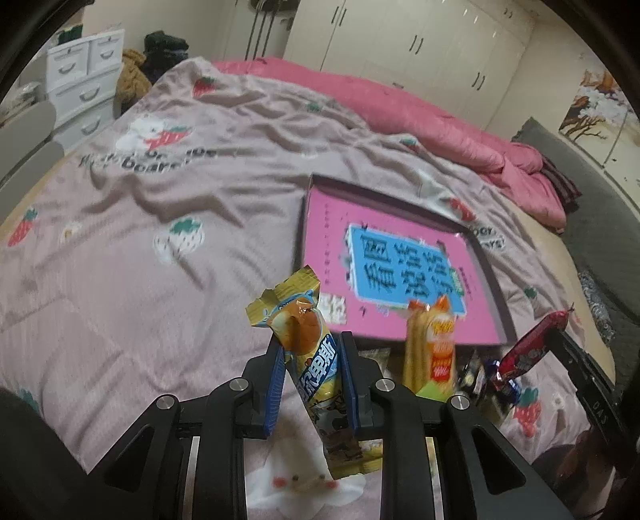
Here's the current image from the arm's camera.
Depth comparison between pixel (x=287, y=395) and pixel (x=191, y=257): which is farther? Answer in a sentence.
When pixel (x=287, y=395) and pixel (x=191, y=257) are compared by camera distance, the farther is pixel (x=191, y=257).

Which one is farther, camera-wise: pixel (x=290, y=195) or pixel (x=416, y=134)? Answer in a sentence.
Between pixel (x=290, y=195) and pixel (x=416, y=134), the object deeper in the scene is pixel (x=416, y=134).

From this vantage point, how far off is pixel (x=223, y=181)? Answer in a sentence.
From the look of it, pixel (x=223, y=181) is 11.0 inches from the camera.

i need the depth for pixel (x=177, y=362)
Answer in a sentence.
Measured from the camera, pixel (x=177, y=362) is 6.3 inches away.

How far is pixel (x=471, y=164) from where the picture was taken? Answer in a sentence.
The photo places pixel (x=471, y=164) at a depth of 29.3 inches.

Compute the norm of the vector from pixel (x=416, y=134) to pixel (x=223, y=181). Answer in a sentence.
The segment joining pixel (x=416, y=134) and pixel (x=223, y=181) has a length of 24.7 inches.

